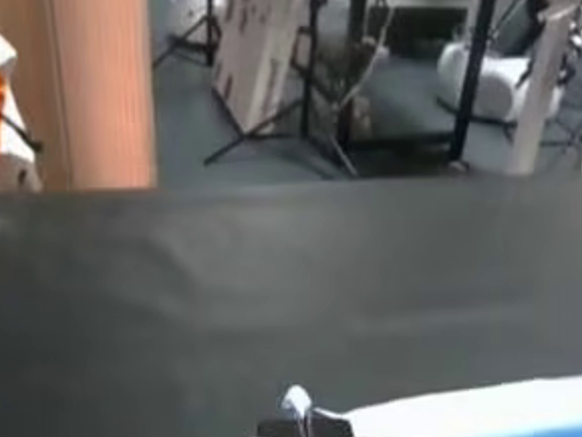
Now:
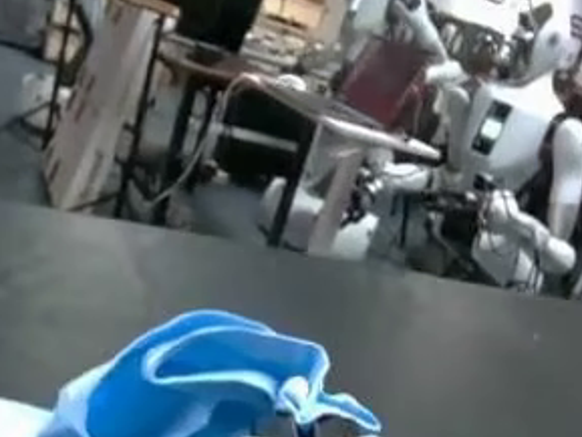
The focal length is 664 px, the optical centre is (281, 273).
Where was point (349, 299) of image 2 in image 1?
out of view
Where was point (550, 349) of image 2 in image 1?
out of view
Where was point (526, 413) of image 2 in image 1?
out of view
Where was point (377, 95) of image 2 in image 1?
out of view
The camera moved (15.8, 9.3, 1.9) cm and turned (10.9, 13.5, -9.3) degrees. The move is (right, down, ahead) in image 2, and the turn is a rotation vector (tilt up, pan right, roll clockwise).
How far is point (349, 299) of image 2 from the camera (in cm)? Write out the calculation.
Same point in image 1: out of view, so can't triangulate
Depth ~ 64.9 cm
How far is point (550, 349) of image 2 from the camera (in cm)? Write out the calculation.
Same point in image 1: out of view, so can't triangulate
Depth ~ 73.0 cm
